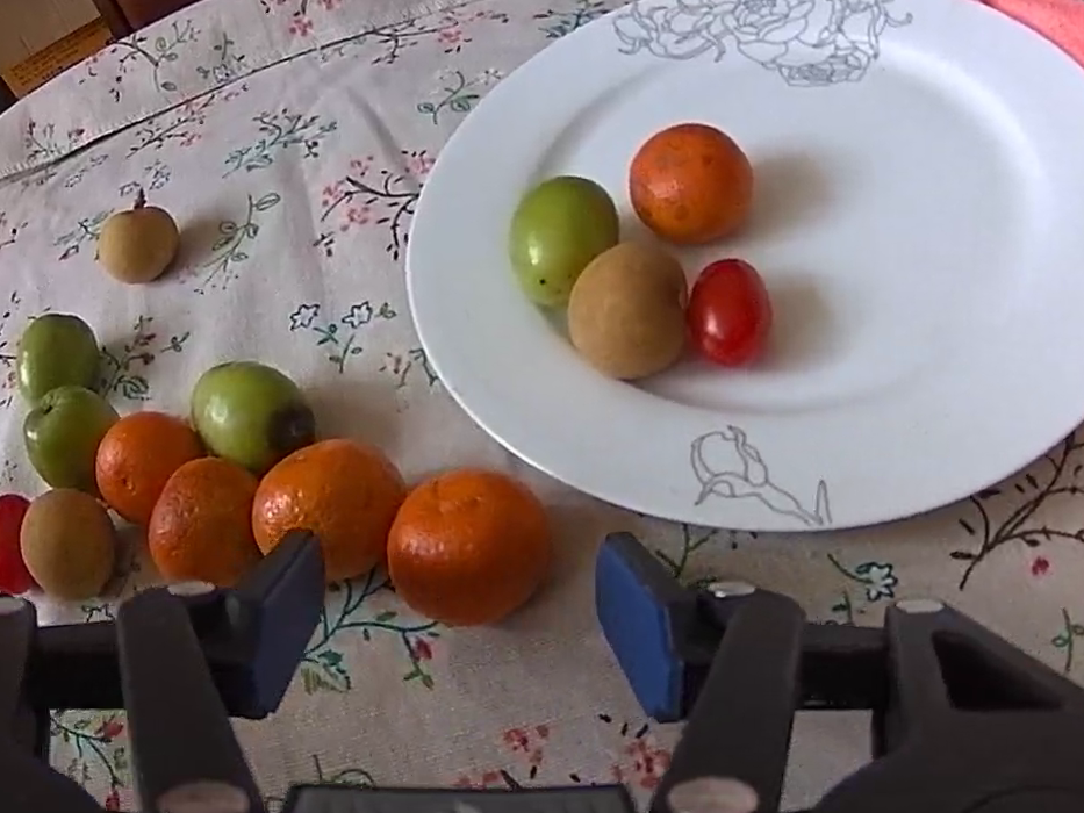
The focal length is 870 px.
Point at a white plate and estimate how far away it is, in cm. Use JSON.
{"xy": [955, 239], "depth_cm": 18.7}
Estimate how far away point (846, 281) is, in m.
0.192
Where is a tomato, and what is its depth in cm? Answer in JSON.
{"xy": [730, 307], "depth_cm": 17.9}
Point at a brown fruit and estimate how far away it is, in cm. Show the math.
Position in the image: (626, 317)
Endpoints: (626, 242), (626, 379)
Span in the image = 379 - 242 = 137 px
Real span ~ 3.0 cm
Distance from the camera = focal length * real span / span in the image = 870 * 3.0 / 137 = 19.1 cm
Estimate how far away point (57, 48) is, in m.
0.540
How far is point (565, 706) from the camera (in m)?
0.154
